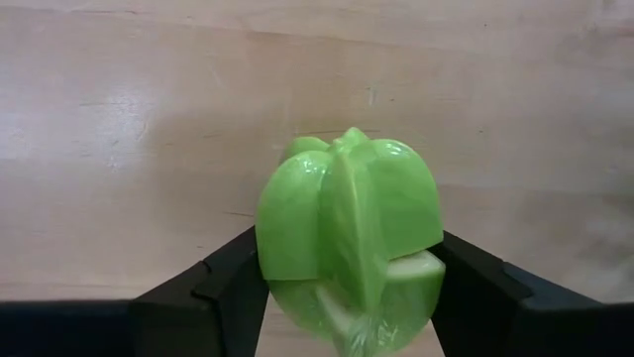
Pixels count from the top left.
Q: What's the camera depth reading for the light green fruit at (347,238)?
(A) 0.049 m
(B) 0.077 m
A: (B) 0.077 m
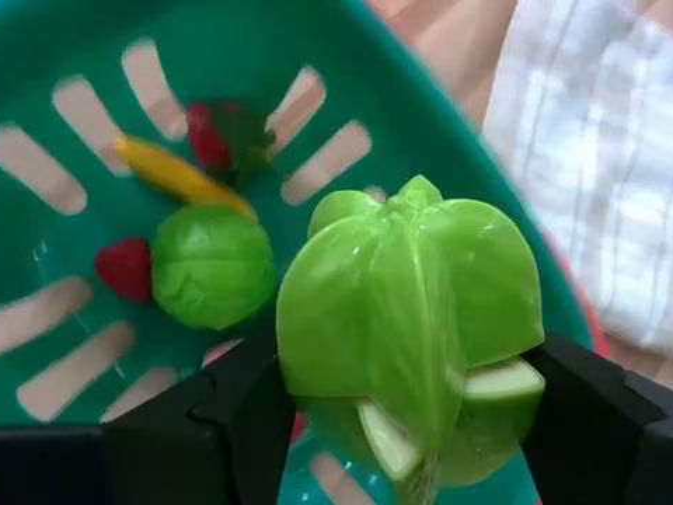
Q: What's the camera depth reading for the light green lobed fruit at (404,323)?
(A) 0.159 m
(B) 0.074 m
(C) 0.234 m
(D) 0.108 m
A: (B) 0.074 m
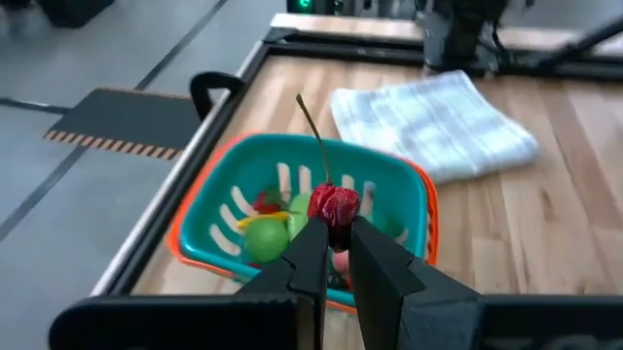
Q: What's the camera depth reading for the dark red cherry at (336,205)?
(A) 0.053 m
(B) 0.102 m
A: (B) 0.102 m
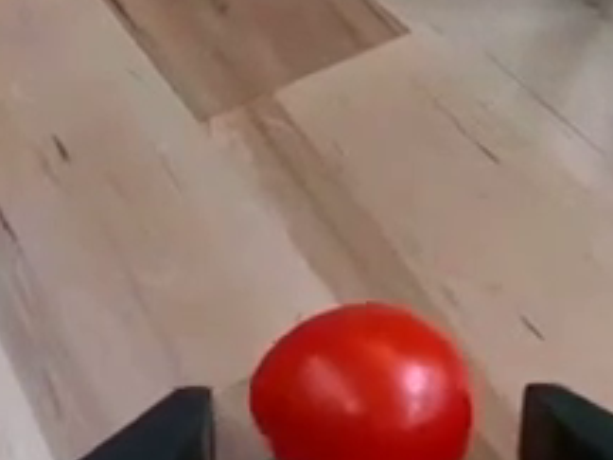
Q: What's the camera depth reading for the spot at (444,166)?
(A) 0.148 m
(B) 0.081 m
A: (A) 0.148 m
